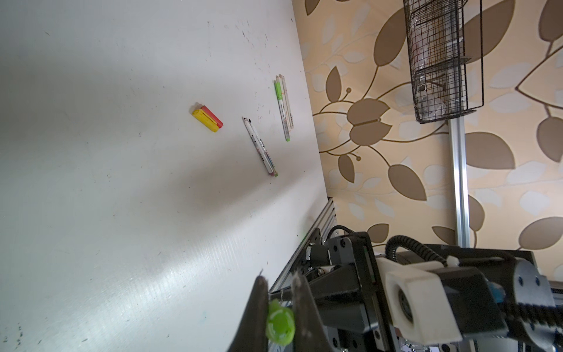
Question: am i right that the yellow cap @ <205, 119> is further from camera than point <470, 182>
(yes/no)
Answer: No.

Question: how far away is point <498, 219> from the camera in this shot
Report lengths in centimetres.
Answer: ~58.9 cm.

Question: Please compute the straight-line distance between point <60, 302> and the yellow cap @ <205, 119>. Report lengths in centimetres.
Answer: ~23.4 cm.

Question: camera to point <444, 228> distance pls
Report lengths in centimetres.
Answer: ~66.6 cm.

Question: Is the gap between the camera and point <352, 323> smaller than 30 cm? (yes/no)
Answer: Yes.

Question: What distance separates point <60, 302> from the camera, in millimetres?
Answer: ~164 mm.

